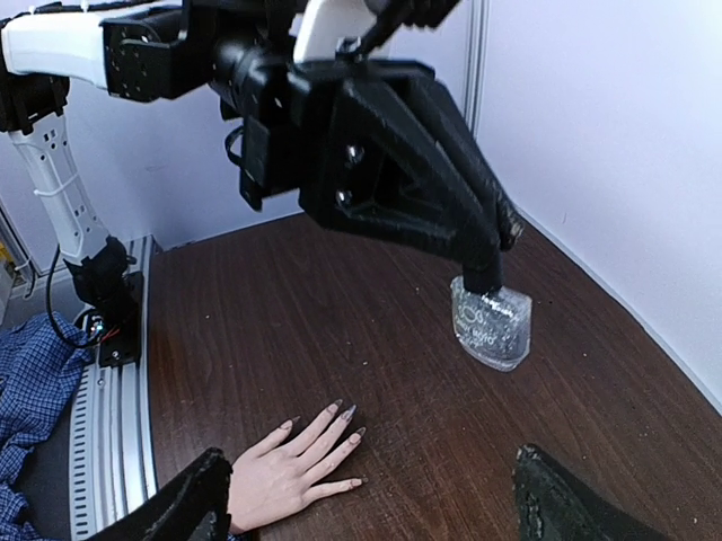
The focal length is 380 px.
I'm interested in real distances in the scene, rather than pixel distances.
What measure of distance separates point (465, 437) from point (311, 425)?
0.560ft

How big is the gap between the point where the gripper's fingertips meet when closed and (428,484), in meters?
0.32

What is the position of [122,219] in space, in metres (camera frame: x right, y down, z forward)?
(-0.484, -0.097, 0.652)

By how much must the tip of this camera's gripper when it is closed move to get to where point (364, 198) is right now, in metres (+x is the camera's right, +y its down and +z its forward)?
(-0.002, -0.083, 0.067)

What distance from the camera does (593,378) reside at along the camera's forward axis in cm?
43.5

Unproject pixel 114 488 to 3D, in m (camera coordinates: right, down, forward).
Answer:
(-0.293, 0.257, 0.327)

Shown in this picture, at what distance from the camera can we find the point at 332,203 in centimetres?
15.5

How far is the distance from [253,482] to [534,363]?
1.209 ft

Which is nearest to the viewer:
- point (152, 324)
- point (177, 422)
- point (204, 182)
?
point (177, 422)

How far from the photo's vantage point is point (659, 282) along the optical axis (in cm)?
47.7

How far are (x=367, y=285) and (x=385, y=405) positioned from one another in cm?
20.3

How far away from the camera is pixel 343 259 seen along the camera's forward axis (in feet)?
2.05

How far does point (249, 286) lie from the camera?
1.913ft

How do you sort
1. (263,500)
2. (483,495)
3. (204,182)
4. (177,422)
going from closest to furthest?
(263,500)
(483,495)
(177,422)
(204,182)

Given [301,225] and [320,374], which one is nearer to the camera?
[320,374]

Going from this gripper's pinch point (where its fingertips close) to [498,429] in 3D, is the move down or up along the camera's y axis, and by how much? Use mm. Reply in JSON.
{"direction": "down", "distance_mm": 132}

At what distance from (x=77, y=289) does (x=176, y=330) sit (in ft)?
0.54

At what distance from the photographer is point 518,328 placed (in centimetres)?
13.6

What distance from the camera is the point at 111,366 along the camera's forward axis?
0.45 metres

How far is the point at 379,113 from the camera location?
125mm

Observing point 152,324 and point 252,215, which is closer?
point 152,324

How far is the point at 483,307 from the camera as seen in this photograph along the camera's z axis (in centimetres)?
14.2

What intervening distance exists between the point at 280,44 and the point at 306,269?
458 millimetres

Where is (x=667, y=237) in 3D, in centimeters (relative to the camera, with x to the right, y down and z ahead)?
(44.9, -4.6, 44.8)

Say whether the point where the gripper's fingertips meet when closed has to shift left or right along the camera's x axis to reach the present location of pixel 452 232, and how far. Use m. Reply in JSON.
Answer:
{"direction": "right", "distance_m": 0.029}

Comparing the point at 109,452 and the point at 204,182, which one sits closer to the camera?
the point at 109,452

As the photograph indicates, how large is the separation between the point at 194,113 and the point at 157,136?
0.266ft
